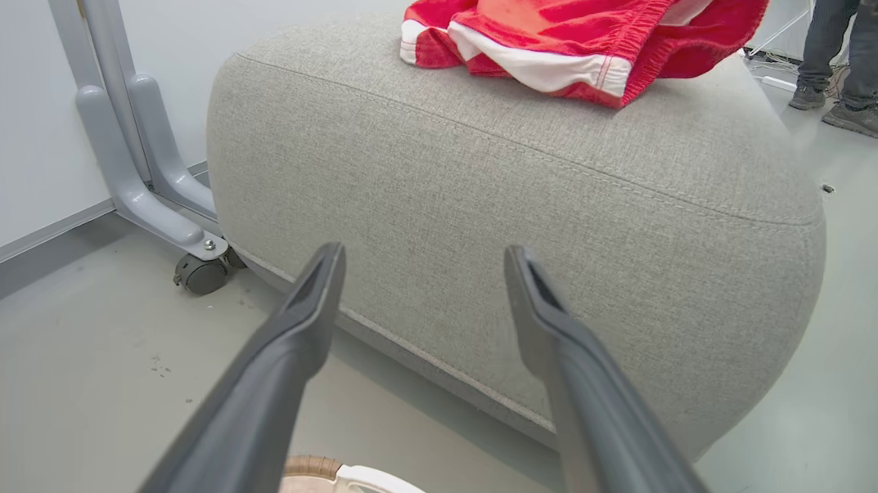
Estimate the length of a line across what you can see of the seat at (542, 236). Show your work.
Physical size ~ 51.5 cm
Endpoints: (213, 194), (823, 272)
Size in pixels = sqrt((823 - 213)**2 + (272 - 194)**2) = 615 px
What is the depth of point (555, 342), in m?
0.078
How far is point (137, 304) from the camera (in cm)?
51.7
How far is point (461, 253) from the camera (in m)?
0.294
